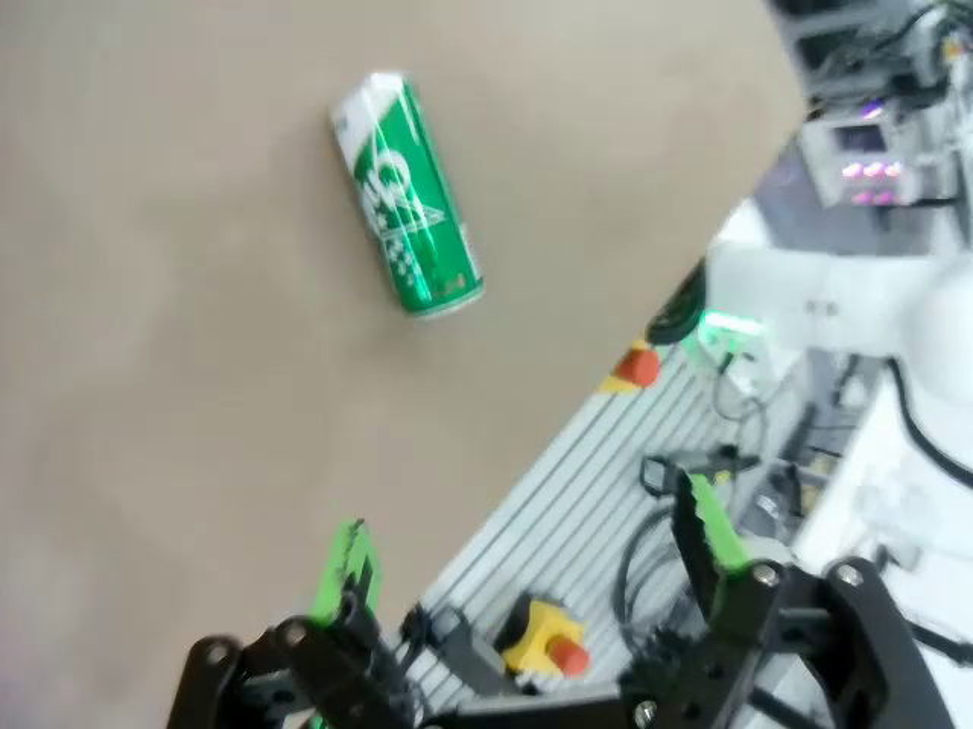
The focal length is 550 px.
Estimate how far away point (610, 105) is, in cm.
39.7
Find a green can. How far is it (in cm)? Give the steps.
Location: (414, 219)
Opposite edges: (364, 210), (445, 180)
Span in pixels = sqrt((445 - 364)**2 + (210 - 180)**2) = 86 px
True span ~ 4.7 cm
Depth = focal length * true span / span in pixels = 550 * 4.7 / 86 = 30.1 cm
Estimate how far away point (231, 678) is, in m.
0.08
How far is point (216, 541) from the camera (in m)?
0.30
